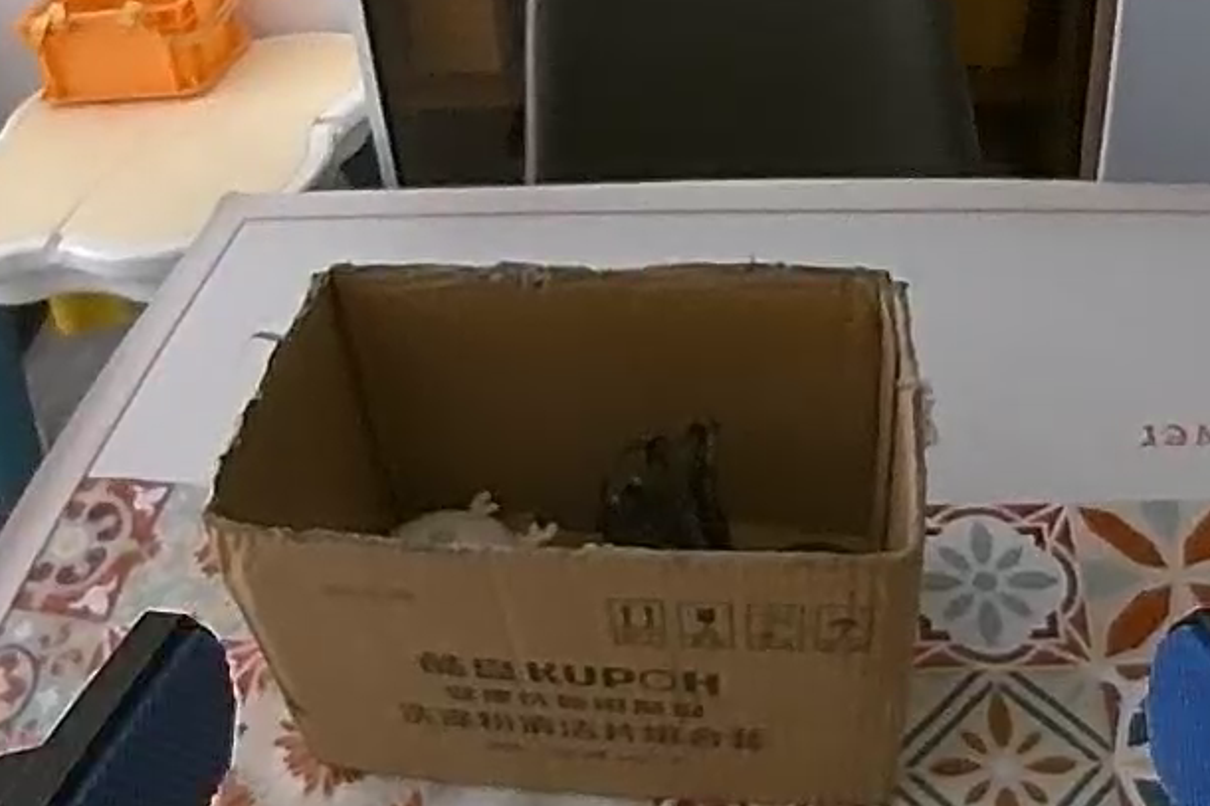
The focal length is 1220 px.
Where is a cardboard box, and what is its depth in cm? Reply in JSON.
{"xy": [743, 672], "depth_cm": 38.5}
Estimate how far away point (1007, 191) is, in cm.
79.9
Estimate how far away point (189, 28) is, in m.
1.534
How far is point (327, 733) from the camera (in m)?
0.440
